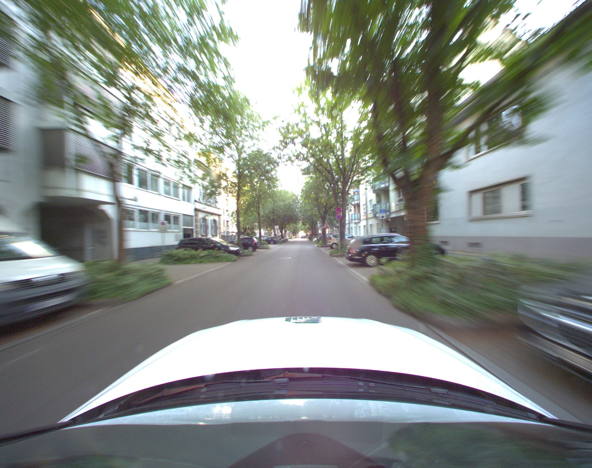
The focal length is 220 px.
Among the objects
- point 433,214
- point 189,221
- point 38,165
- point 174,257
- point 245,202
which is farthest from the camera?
point 245,202

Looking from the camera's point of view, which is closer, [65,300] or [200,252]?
[65,300]

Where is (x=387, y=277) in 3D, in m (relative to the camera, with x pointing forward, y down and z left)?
(5.74, 1.14, -2.28)

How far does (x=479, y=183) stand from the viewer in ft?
35.6

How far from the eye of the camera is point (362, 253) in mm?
10171

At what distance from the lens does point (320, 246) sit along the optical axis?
27.0m

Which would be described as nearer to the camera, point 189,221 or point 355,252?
point 355,252

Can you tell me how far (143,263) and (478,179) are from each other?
49.1ft

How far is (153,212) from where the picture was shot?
17622 millimetres

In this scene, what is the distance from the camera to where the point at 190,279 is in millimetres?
7995

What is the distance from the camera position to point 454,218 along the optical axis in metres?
12.7

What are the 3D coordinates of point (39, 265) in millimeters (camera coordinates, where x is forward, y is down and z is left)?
(4111, 596, 4845)

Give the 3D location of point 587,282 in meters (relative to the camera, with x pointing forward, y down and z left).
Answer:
(2.24, 0.50, -2.91)

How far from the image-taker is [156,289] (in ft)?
21.8

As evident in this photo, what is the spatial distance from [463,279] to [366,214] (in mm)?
26462

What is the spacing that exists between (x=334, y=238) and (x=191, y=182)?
15.5m

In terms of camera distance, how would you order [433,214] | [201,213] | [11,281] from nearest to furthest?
[11,281] → [433,214] → [201,213]

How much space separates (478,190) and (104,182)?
19.0 meters

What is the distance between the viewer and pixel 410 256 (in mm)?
5255

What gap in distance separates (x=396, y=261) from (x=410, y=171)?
2.24 metres

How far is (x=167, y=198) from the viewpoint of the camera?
730 inches

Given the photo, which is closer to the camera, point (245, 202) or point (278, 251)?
point (278, 251)

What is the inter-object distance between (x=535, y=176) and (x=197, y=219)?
24.8 metres
